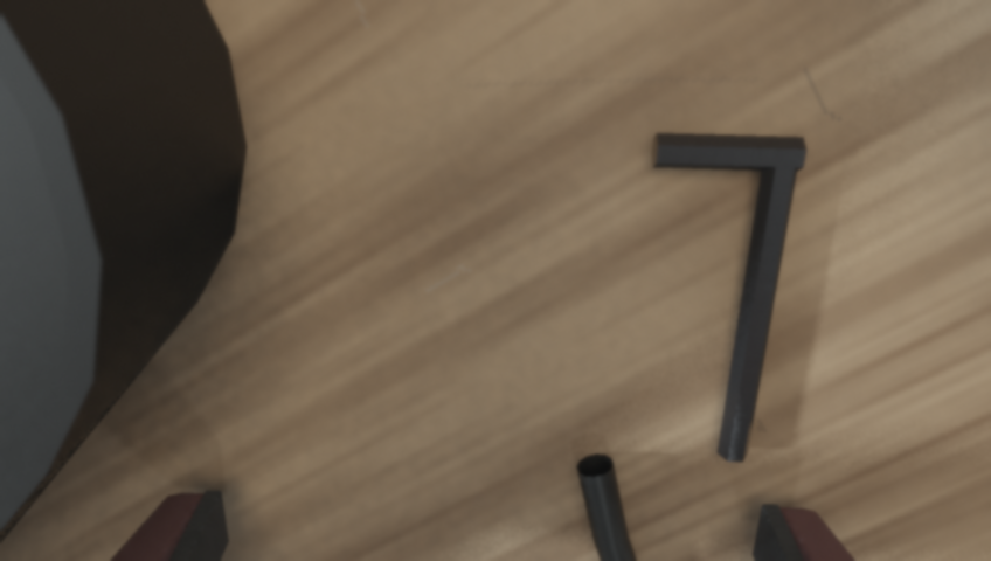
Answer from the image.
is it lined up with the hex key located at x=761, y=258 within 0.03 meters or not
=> no
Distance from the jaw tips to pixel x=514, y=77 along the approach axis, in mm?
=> Around 5 millimeters forward.
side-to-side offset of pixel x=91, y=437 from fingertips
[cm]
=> Around 5.4 centimeters to the left.
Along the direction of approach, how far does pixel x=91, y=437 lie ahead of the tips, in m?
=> Roughly 0.006 meters ahead of the tips.
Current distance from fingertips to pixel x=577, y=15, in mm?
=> About 63 millimeters from pixel x=577, y=15.
